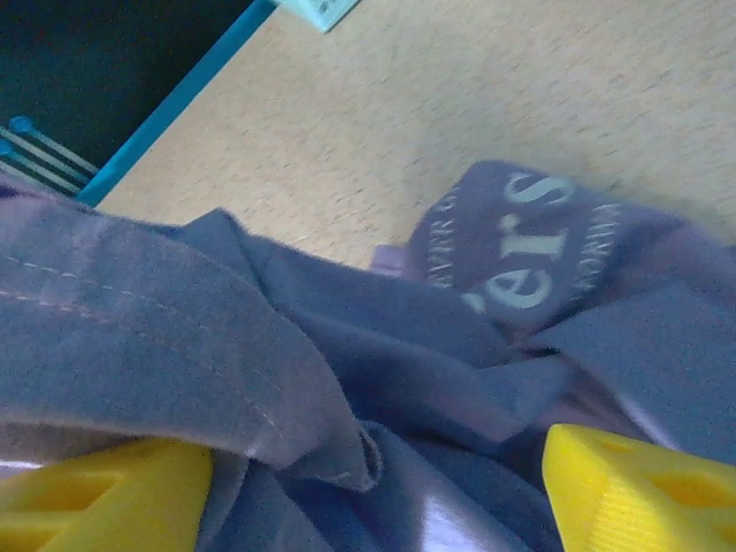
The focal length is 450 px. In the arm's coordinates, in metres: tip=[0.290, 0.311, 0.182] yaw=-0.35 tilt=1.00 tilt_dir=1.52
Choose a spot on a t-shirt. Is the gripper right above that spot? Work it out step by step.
T-shirt: pixel (460, 345)
Going straight down, the gripper lands at: (493, 477)
Gap right in the picture ~ -0.009 m
Gap up in the picture ~ 0.060 m
Picture right, in the arm's axes = (cos(yaw), sin(yaw)) = (cos(-0.35), sin(-0.35)) = (0.939, -0.343)
Picture up, in the arm's axes = (-sin(yaw), cos(yaw)) = (0.343, 0.939)
Move = gap right * picture right + gap up * picture up = -0.009 * (0.939, -0.343) + 0.060 * (0.343, 0.939) = (0.012, 0.059) m
Goal = tip + move = (0.290, 0.311) + (0.012, 0.059) = (0.302, 0.370) m
Length of the move = sqrt(0.012**2 + 0.059**2) = 0.060 m
Lined up (within 0.02 m)? 0.060 >= 0.02, so no
